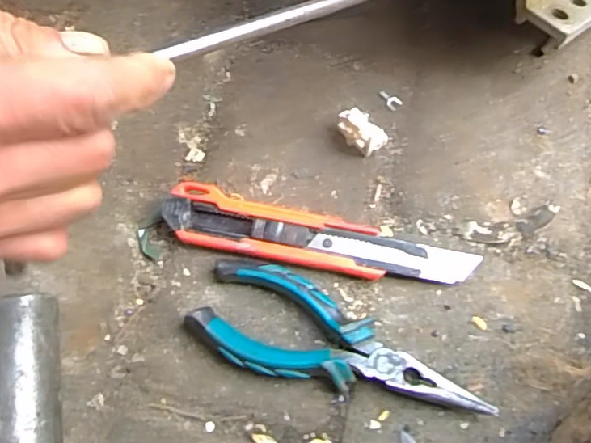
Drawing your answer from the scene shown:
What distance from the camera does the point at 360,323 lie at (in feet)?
0.90

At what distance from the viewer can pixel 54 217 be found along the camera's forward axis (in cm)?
18.8

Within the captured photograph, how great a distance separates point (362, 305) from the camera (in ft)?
0.97

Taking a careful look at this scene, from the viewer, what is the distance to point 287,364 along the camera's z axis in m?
0.27

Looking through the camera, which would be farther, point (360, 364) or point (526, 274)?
point (526, 274)

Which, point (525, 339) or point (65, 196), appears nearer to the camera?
point (65, 196)

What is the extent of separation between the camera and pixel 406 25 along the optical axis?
0.39 metres

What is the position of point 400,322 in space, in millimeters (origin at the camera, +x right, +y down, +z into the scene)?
(59, 57, 291)

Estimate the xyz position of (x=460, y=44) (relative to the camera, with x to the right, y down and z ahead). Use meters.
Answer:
(0.120, -0.128, 0.376)

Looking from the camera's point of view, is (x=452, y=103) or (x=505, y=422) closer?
(x=505, y=422)

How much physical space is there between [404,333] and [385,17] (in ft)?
0.78

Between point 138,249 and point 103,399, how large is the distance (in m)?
0.09

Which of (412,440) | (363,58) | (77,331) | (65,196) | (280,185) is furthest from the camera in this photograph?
(363,58)

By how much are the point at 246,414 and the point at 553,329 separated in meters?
0.17

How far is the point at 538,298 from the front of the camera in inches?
11.60

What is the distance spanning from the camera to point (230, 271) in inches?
11.48

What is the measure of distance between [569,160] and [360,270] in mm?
157

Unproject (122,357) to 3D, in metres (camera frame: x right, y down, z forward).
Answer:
(-0.097, 0.077, 0.291)

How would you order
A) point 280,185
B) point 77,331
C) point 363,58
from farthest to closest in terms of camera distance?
point 363,58 → point 280,185 → point 77,331

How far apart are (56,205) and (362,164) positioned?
197 mm

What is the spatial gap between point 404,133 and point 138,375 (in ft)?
0.72

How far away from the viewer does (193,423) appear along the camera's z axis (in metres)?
0.28

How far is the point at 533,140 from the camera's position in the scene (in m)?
0.34
